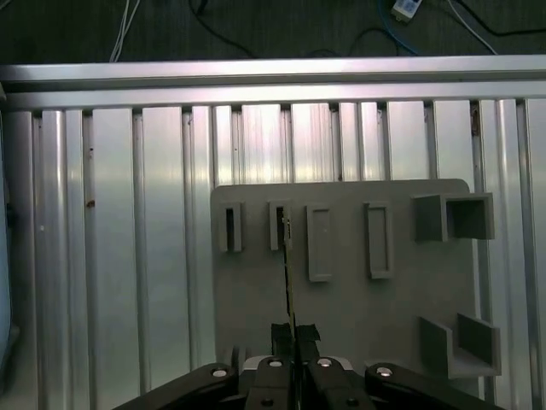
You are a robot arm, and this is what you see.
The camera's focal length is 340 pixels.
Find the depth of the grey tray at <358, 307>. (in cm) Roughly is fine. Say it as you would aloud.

twenty-six centimetres

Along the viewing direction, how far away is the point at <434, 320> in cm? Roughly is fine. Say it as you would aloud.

twenty-seven centimetres

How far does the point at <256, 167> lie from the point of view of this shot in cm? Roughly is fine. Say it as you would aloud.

twenty-seven centimetres

